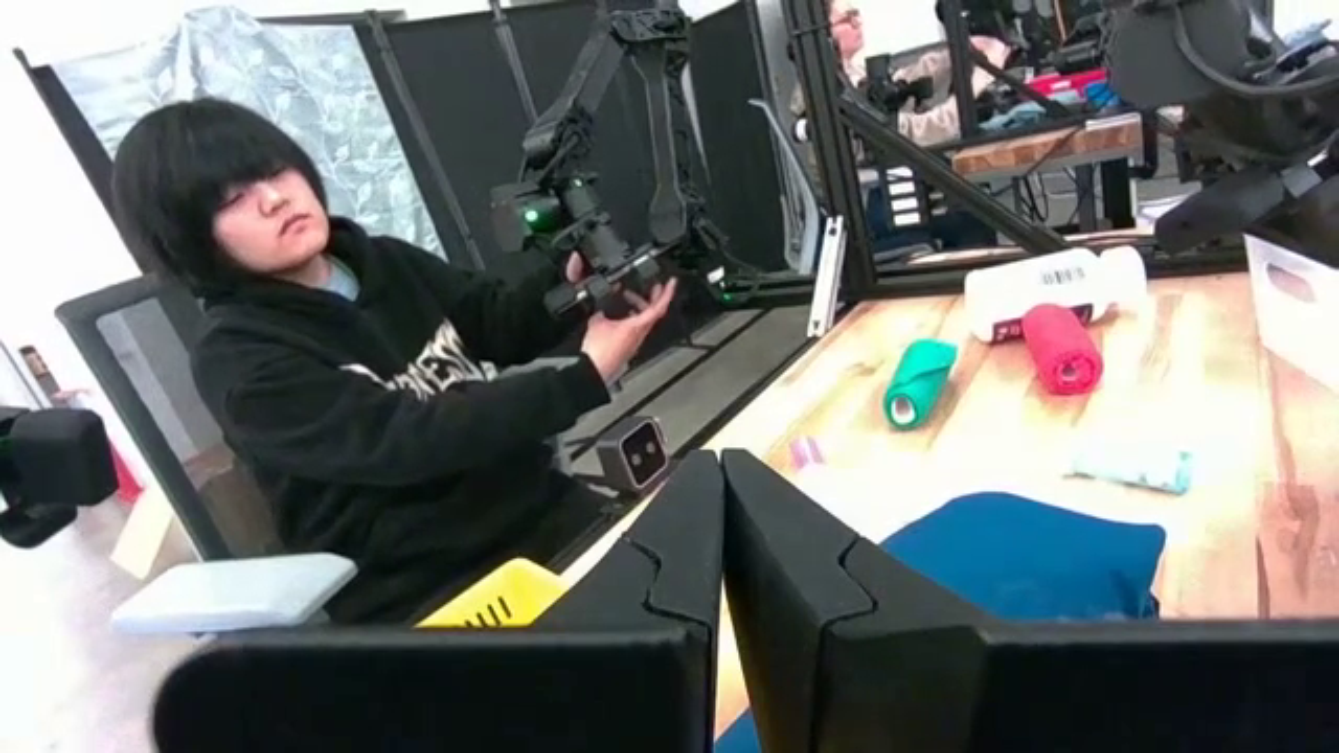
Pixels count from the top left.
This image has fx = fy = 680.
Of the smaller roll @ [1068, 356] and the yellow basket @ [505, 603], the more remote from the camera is the smaller roll.
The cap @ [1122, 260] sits 57.7 centimeters from the camera.
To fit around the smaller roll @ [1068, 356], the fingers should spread 4.3 centimeters.
